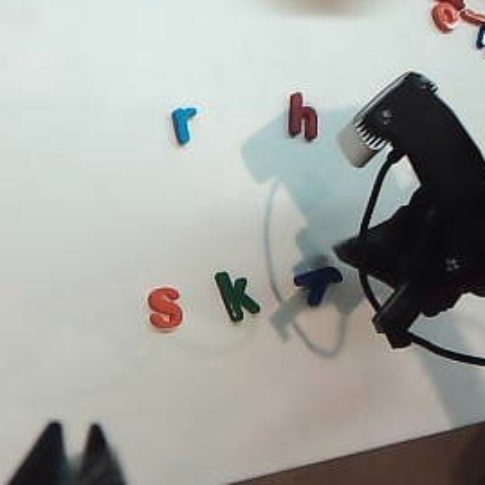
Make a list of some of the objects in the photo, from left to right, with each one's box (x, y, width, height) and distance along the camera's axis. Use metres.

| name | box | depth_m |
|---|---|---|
| red letter s | [148, 287, 36, 43] | 0.482 |
| red letter h | [288, 92, 29, 49] | 0.579 |

